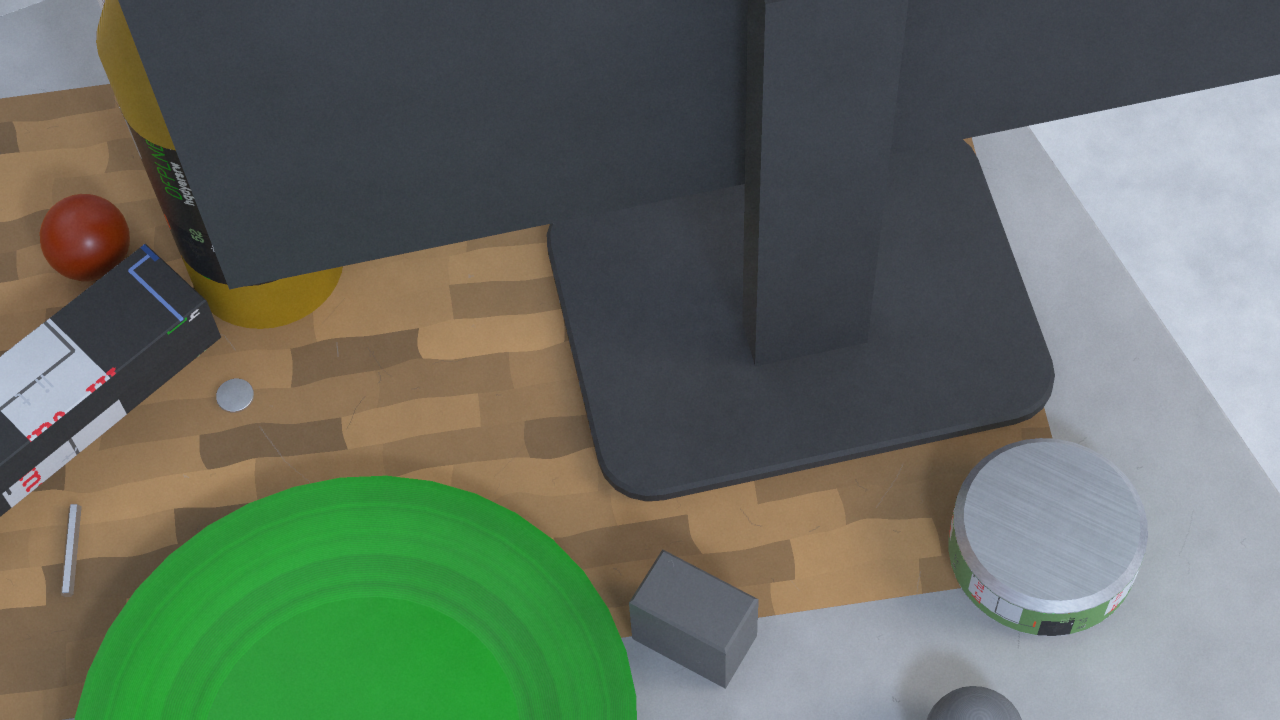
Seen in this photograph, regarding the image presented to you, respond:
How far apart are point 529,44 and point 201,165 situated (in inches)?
5.39

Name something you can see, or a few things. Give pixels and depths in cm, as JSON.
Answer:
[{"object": "can", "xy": [1047, 537], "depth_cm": 93.8}, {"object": "coin", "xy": [235, 395], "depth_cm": 102.4}]

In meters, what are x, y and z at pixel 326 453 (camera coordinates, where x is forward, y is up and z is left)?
(1.010, -0.044, 0.148)

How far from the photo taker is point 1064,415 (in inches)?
39.66

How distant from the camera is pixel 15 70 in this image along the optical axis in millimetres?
1128

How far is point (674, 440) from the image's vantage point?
0.996 metres

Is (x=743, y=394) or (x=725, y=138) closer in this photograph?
(x=725, y=138)

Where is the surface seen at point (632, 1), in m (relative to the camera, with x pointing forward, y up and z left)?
(0.803, 0.134, 0.003)

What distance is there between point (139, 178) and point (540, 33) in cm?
35.9

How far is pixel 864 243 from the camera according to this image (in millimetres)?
939

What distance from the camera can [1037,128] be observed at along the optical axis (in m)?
1.961

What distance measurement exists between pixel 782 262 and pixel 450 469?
0.190 meters

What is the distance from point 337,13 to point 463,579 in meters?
0.297

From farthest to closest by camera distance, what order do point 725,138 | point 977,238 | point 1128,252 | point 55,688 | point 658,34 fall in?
1. point 1128,252
2. point 977,238
3. point 55,688
4. point 725,138
5. point 658,34

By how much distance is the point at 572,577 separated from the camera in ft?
3.118

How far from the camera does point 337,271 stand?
105.1cm

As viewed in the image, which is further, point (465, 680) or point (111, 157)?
point (111, 157)

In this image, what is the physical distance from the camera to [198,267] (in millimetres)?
1008
